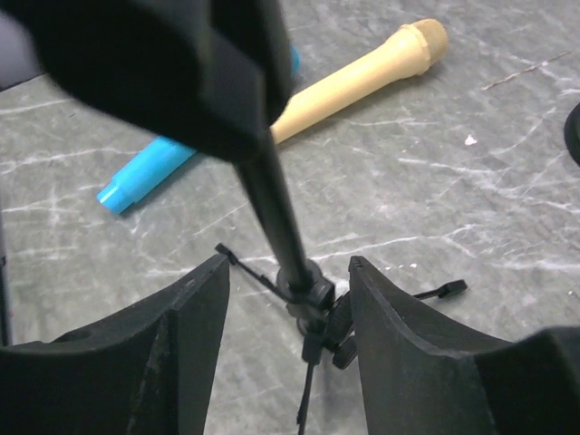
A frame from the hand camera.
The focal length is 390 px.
Taking depth into account, point (562, 313) and point (149, 218) are 0.349 m apart.
For point (138, 401) versus point (149, 218), the deeper object is point (149, 218).
From point (138, 401) to point (418, 372) it is 0.051 m.
From the lens, point (488, 317) is about 0.288 m away.
Of point (353, 244) and point (418, 372), the camera is farther from point (353, 244).
In this image, the depth of point (562, 313) is roughly 0.282 m.
In camera coordinates, point (452, 160) has a depth of 0.350 m.
